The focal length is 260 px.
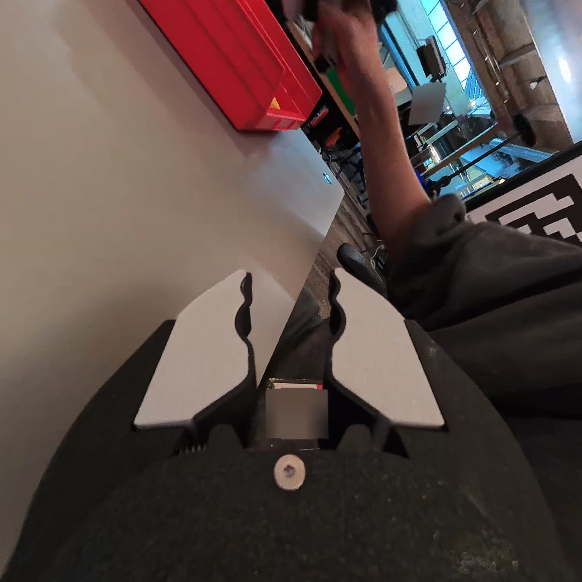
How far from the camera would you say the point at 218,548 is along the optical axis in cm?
4.0

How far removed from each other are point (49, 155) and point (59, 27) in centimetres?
15.2

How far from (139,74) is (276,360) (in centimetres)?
33.7

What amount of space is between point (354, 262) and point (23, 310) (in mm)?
455

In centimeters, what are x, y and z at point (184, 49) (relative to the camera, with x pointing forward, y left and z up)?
(35.0, 14.2, 32.3)

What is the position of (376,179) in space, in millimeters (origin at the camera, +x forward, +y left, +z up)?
(429, -143, 184)

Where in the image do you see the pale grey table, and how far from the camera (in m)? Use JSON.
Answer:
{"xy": [83, 183], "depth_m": 0.178}

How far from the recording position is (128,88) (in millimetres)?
255

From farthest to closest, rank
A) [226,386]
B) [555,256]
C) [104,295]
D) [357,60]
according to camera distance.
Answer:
[357,60], [555,256], [104,295], [226,386]

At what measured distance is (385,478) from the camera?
0.048 m

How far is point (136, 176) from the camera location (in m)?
0.214

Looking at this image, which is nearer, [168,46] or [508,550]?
[508,550]

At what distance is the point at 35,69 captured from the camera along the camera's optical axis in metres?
0.190

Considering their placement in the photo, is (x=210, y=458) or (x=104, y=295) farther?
(x=104, y=295)

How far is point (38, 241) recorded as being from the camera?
144 mm

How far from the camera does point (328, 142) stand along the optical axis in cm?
322.6

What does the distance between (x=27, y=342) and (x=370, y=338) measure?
15.4cm

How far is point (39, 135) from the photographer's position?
0.171 metres
